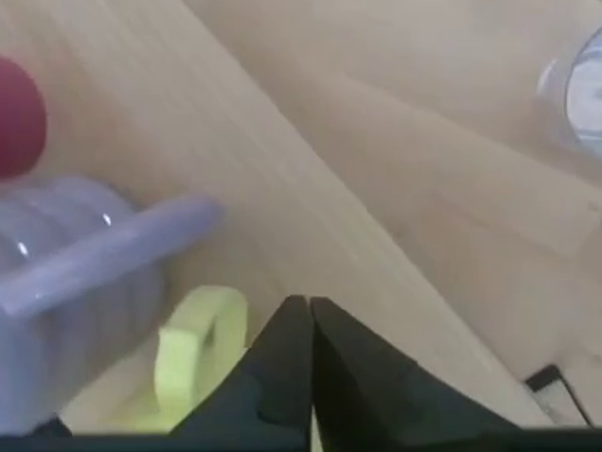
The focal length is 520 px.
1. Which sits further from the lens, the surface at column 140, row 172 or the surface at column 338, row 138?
surface at column 338, row 138
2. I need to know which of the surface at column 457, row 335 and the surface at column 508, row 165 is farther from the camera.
surface at column 508, row 165
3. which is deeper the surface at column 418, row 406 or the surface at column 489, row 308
surface at column 489, row 308
